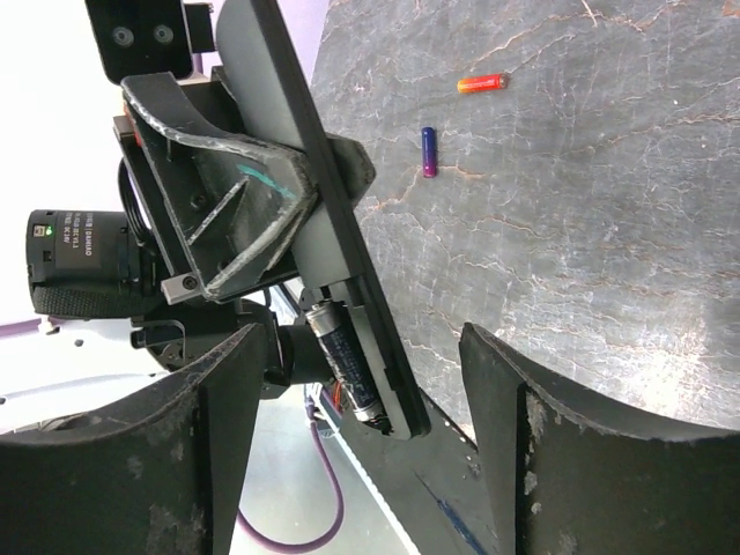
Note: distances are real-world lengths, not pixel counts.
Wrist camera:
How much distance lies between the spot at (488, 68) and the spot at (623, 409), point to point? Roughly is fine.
32 cm.
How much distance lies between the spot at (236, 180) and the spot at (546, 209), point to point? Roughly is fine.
21 cm.
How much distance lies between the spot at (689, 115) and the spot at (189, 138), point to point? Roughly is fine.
24 cm.
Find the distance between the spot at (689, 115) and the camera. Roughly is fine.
23 cm.
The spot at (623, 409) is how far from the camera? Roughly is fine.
8 cm.
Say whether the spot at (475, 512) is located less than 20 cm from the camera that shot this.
Nope.
